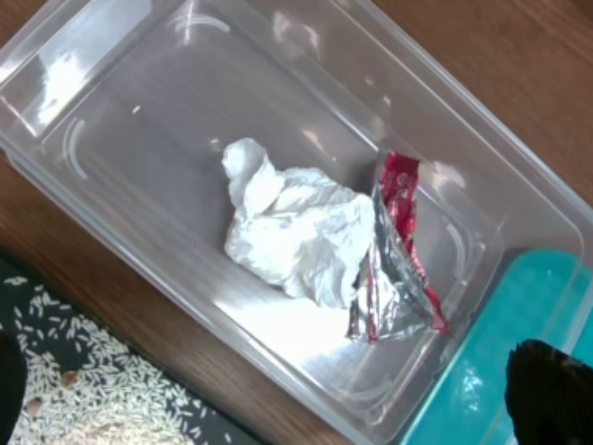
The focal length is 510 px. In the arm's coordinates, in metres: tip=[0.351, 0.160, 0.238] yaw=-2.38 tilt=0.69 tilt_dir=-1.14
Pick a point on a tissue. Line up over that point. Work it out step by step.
Tissue: pixel (303, 219)
Spot straight below the gripper: (169, 303)
Gap right in the image: about 0.077 m
Gap up in the image: about 0.053 m
Image right, in the arm's axes = (cos(yaw), sin(yaw)) = (cos(-2.38), sin(-2.38)) = (-0.724, -0.690)
Image up, in the arm's axes = (-sin(yaw), cos(yaw)) = (0.690, -0.724)
Move = gap right * image right + gap up * image up = 0.077 * (-0.724, -0.690) + 0.053 * (0.690, -0.724) = (-0.019, -0.092) m
New position = tip + move = (0.351, 0.160) + (-0.019, -0.092) = (0.332, 0.068) m
Distance to move = sqrt((-0.019)^2 + (-0.092)^2) = 0.094 m
Lined up before moving (within 0.02 m)? 0.094 >= 0.02, so no
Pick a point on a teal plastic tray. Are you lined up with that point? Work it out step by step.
Teal plastic tray: pixel (462, 428)
Spot straight below the gripper: (169, 303)
Gap right in the image: about 0.209 m
Gap up in the image: about -0.088 m
Image right, in the arm's axes = (cos(yaw), sin(yaw)) = (cos(-2.38), sin(-2.38)) = (-0.724, -0.690)
Image up, in the arm's axes = (-sin(yaw), cos(yaw)) = (0.690, -0.724)
Move = gap right * image right + gap up * image up = 0.209 * (-0.724, -0.690) + (-0.088) * (0.690, -0.724) = (-0.212, -0.080) m
New position = tip + move = (0.351, 0.160) + (-0.212, -0.080) = (0.139, 0.080) m
Distance to move = sqrt((-0.212)^2 + (-0.080)^2) = 0.227 m
Lined up (within 0.02 m)? 0.227 >= 0.02, so no
